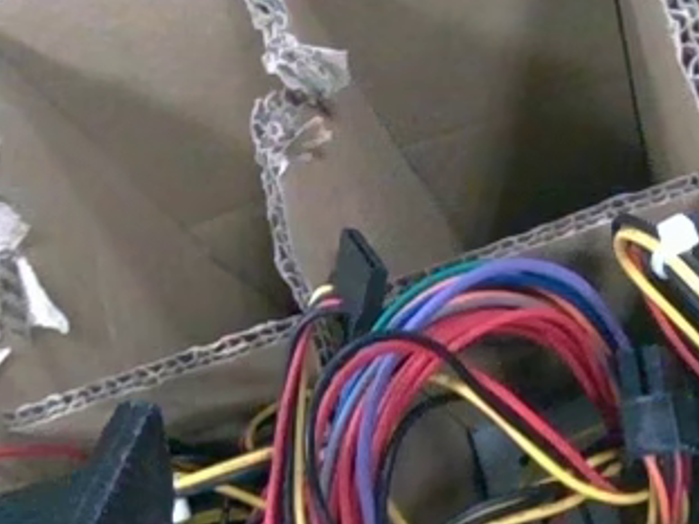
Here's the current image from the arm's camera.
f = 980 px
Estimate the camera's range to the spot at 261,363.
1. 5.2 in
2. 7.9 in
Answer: 2
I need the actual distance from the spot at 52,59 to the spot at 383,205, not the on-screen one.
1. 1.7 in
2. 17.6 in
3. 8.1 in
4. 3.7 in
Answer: 4
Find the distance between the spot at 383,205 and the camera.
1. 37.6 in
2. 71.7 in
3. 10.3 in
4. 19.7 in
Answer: 3
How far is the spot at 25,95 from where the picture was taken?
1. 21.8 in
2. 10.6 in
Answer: 2
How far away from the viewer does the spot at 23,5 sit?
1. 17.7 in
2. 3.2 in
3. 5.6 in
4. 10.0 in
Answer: 4
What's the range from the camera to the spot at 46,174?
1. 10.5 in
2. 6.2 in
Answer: 1
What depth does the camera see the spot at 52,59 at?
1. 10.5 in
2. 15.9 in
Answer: 1
